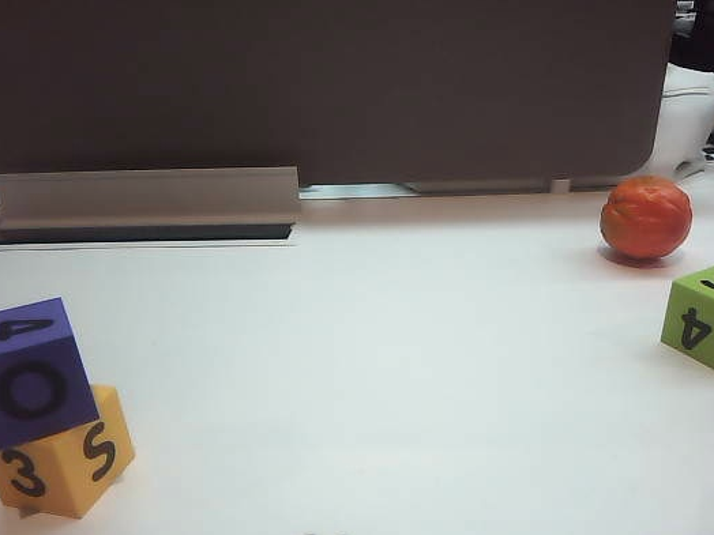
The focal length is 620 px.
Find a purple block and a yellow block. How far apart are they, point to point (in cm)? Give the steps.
Purple block: pixel (15, 358), depth ≈ 28.6 cm
Yellow block: pixel (57, 474), depth ≈ 31.2 cm
Gap across the image ≈ 6.0 cm
Depth gap = 31.2 − 28.6 = 2.6 cm
Straight-line distance = √(gap across the image² + depth gap²) = √(6.0² + 2.6²) = 6.5 cm
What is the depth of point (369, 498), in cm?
32.9
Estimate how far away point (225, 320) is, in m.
0.512
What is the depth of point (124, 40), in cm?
68.8
